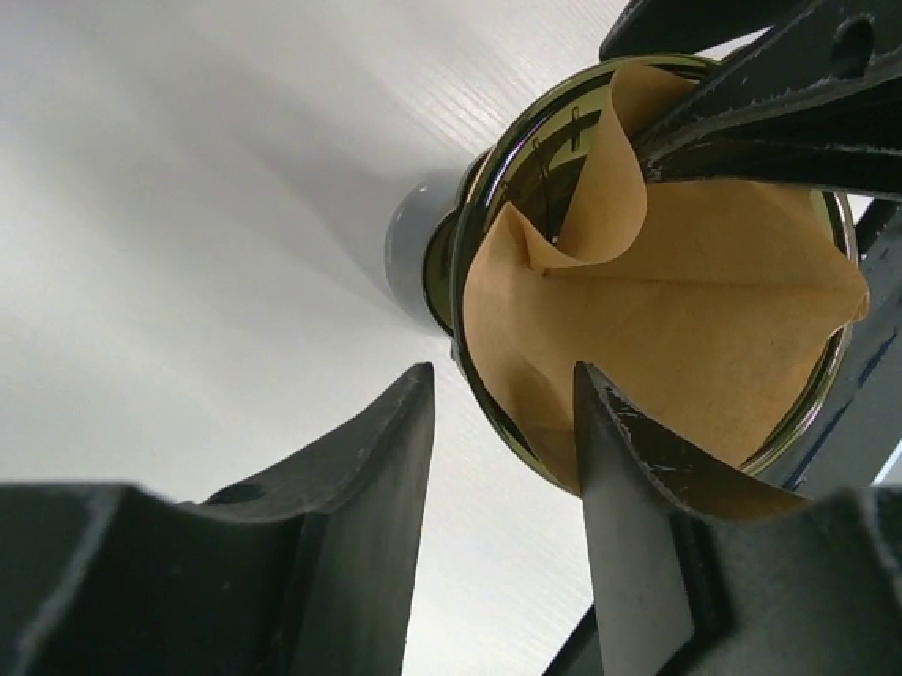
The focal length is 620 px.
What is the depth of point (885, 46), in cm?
8.3
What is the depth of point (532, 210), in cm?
15.5
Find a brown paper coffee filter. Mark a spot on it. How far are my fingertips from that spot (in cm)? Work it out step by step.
Where the fingertips would meet: pixel (501, 372), depth ≈ 14.9 cm
Brown paper coffee filter: pixel (705, 293), depth ≈ 16.1 cm
Forward = object depth − fingertip depth = 16.1 − 14.9 = 1.2 cm
Right of the fingertips ≈ 5.4 cm
Down from the fingertips ≈ -1.9 cm
Total distance = √(forward² + right² + down²) = √(1.2² + 5.4² + (-1.9)²) = 5.8 cm
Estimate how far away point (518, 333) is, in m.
0.14
